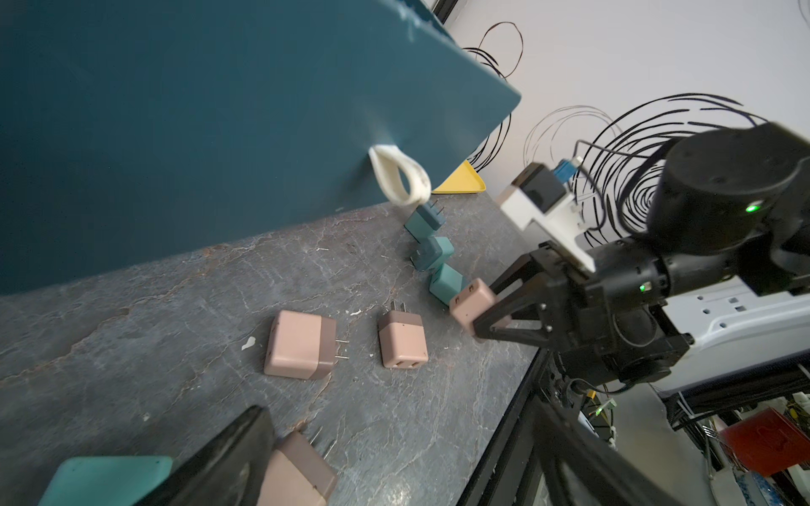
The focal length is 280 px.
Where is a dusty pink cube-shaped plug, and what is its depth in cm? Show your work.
Pixel: (403, 345)
Opposite edges: (380, 342), (424, 336)
Apparent size = sqrt((424 - 380)**2 + (342 - 336)**2) = 44 px
True size ~ 4.4 cm
Distance = focal length * true size / apparent size = 280 * 4.4 / 44 = 28.0 cm
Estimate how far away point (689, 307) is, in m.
0.340
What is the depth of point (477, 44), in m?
0.728
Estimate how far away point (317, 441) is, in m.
0.201
